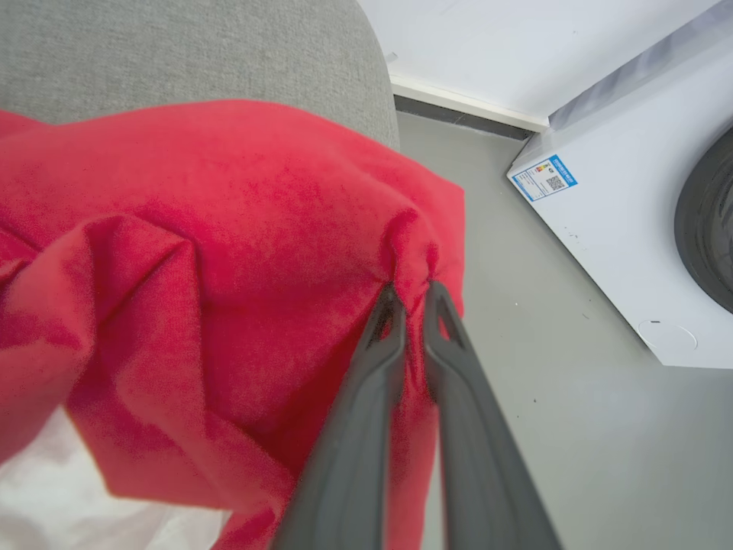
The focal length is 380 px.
Which is the more distant of the point at (356,50) and the point at (552,172)? Use a full sentence. -> Comparing the point at (356,50) with the point at (552,172), the object at greater depth is the point at (552,172).
Which is the more distant of the point at (476,69) and the point at (357,24)? Use a full sentence. -> Comparing the point at (476,69) with the point at (357,24), the object at greater depth is the point at (476,69).
Which is the more distant of the point at (60,450) and the point at (547,43)? Use a full sentence. -> Comparing the point at (60,450) with the point at (547,43), the object at greater depth is the point at (547,43).
I want to know how far the point at (476,69) is from the point at (60,450). [inches] Use a full sentence. -> From the point at (476,69) to the point at (60,450) it is 24.4 inches.
